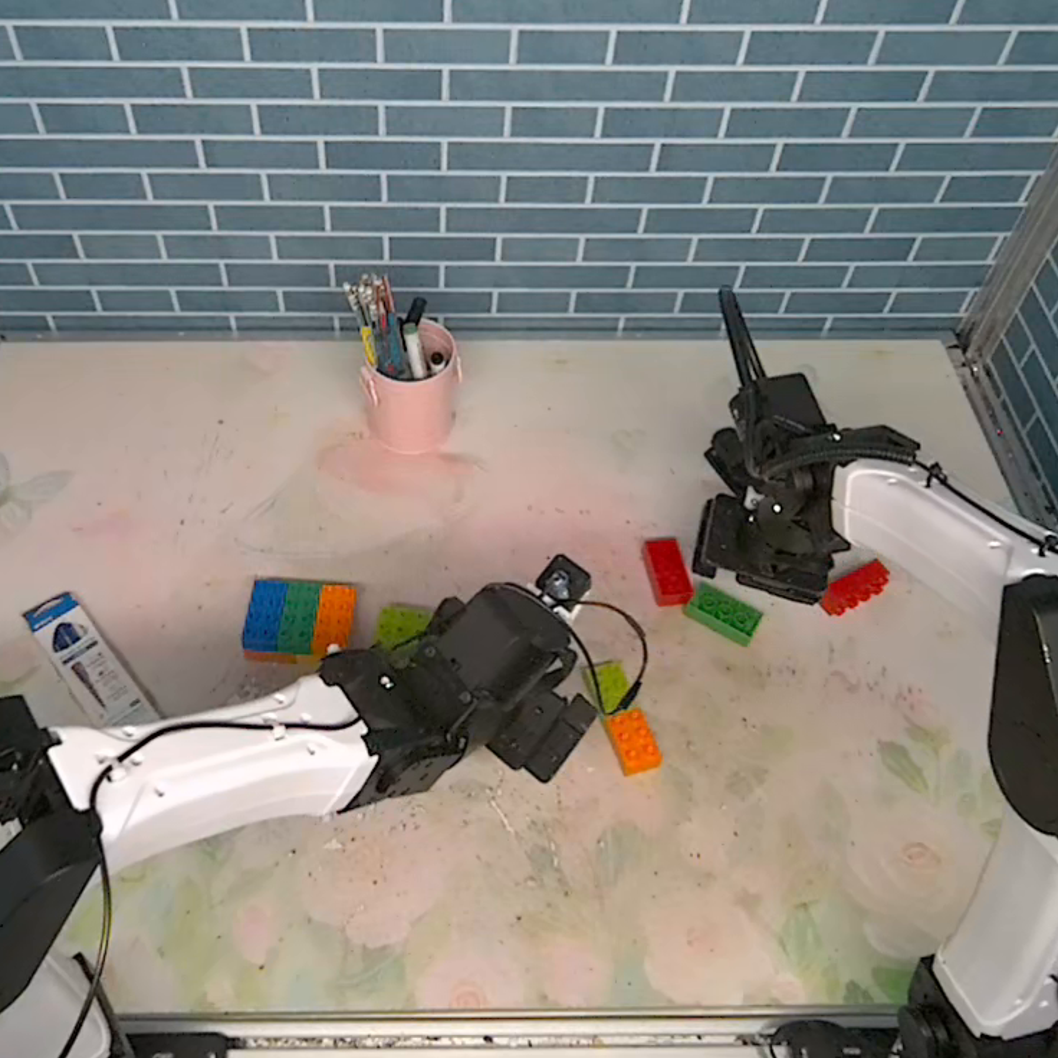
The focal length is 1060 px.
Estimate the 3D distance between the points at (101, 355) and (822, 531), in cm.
84.0
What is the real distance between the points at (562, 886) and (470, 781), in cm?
11.2
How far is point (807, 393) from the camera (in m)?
0.807
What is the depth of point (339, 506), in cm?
108.3
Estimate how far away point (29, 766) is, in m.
0.474
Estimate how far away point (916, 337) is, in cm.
127.8
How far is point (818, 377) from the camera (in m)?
1.213
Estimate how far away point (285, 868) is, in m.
0.857
